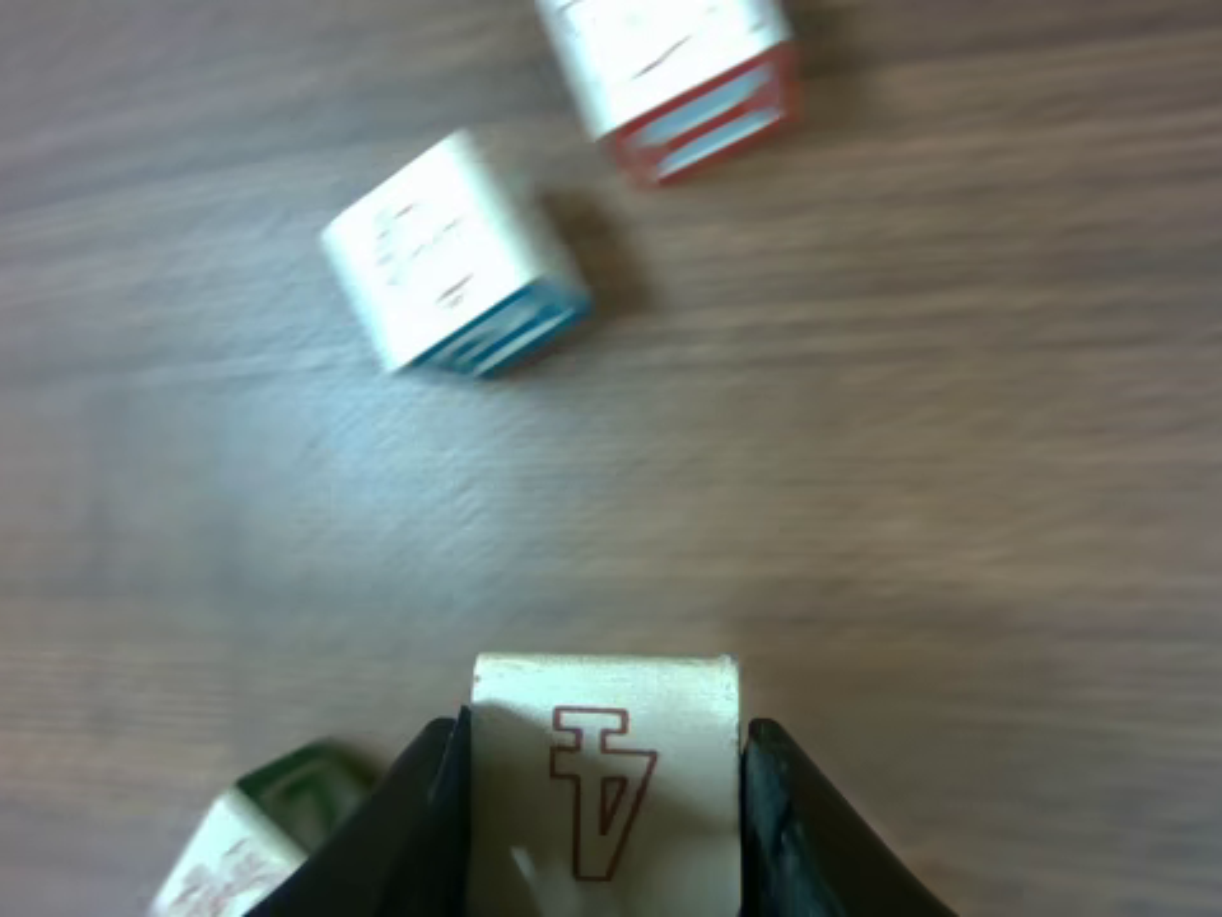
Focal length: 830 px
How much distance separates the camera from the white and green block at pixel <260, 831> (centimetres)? Around 14.8 cm.
